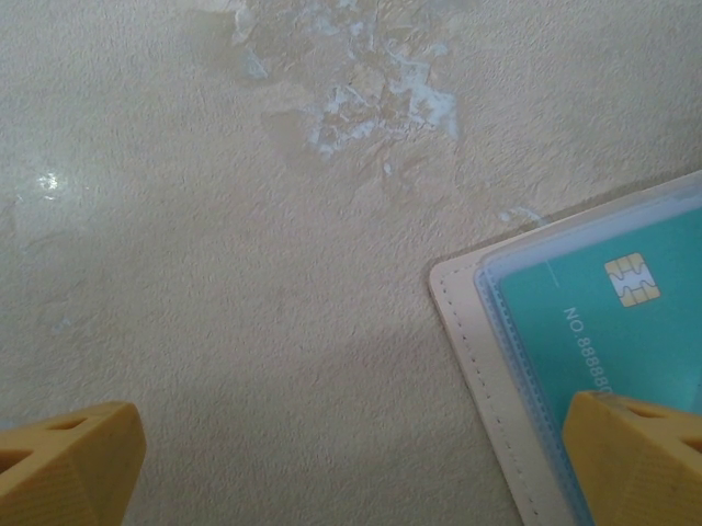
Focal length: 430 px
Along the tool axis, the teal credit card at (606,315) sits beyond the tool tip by 1.5 cm.
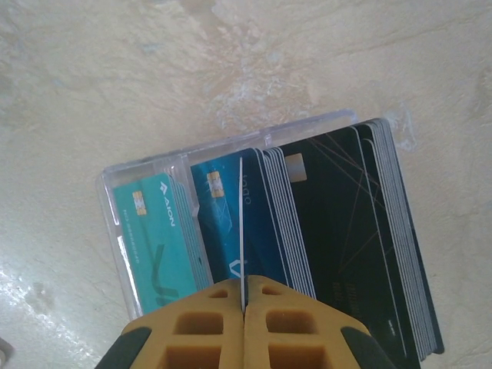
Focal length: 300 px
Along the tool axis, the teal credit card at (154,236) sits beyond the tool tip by 3.8 cm.
